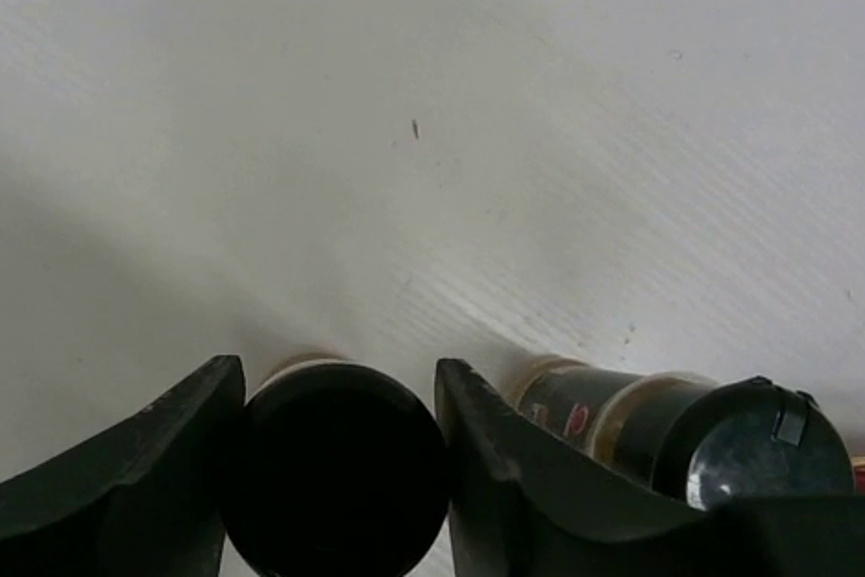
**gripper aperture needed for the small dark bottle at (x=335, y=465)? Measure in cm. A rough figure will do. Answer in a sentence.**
The estimated width of the small dark bottle at (x=335, y=465) is 4 cm.

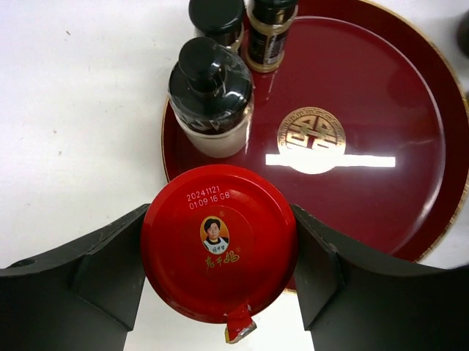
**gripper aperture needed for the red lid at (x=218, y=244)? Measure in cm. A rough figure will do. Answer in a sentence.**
The estimated width of the red lid at (x=218, y=244) is 6 cm.

